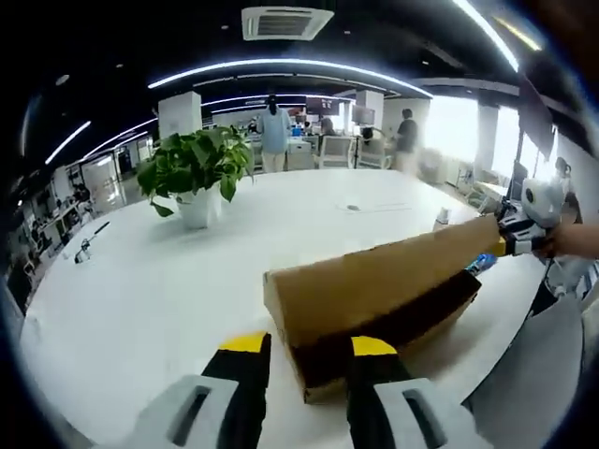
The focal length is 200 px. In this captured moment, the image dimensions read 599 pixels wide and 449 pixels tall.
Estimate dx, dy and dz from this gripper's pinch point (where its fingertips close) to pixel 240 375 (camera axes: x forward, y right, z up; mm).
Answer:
(-60, -26, -4)

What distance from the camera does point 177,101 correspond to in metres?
3.193

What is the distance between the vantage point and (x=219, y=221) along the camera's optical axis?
572mm

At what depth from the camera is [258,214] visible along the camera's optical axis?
23.69 inches

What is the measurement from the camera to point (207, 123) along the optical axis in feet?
15.708

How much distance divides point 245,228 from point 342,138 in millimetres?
2401

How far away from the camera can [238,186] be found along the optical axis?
0.866 m

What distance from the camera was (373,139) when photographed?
277.8cm

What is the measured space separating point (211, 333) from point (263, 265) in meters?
0.181

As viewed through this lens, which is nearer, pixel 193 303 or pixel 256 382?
pixel 256 382

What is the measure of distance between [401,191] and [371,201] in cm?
26.4

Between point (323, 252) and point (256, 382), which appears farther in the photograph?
point (323, 252)

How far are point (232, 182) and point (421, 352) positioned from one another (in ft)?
1.765

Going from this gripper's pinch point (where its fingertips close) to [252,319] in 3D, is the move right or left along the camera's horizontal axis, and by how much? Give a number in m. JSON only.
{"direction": "left", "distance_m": 0.087}

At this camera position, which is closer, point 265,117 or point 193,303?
point 193,303

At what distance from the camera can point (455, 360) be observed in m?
0.201

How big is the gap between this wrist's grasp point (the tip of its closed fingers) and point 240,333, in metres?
0.194

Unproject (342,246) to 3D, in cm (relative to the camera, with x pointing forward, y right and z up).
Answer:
(45.8, 7.8, -0.6)

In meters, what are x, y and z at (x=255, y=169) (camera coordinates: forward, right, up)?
(2.880, -0.846, 1.168)

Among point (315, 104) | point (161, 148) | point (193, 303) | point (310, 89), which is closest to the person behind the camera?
point (193, 303)

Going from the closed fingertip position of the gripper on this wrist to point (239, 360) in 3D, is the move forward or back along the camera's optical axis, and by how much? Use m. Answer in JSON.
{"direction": "back", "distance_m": 0.049}

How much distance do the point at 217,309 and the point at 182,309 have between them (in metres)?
0.072

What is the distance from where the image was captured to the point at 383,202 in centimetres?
70.1

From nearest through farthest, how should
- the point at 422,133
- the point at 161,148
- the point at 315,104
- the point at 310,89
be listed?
the point at 161,148 < the point at 315,104 < the point at 422,133 < the point at 310,89

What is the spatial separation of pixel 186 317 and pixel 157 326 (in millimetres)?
65

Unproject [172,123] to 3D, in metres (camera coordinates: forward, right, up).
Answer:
(3.447, -3.496, 3.110)

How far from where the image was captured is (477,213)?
69.7 centimetres
